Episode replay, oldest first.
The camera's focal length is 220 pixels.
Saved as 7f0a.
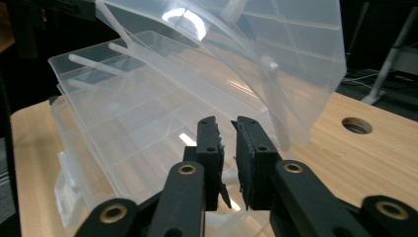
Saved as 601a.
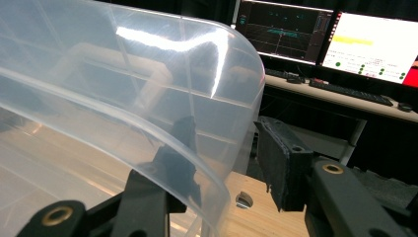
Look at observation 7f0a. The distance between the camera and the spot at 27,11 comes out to 26.9 centimeters.
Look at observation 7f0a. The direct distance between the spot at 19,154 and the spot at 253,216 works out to 42.8 centimeters.
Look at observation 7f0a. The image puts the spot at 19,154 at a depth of 39.2 centimeters.
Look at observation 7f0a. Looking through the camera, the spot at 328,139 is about 37.1 centimeters away.
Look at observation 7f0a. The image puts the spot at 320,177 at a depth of 31.3 centimeters.
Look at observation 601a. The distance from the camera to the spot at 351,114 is 101.3 centimeters.
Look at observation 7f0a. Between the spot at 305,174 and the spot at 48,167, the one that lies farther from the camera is the spot at 48,167.
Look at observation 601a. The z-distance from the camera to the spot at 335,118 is 185.5 centimeters.
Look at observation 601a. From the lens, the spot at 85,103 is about 7.6 centimeters away.
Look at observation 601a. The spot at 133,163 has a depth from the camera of 6.9 centimeters.
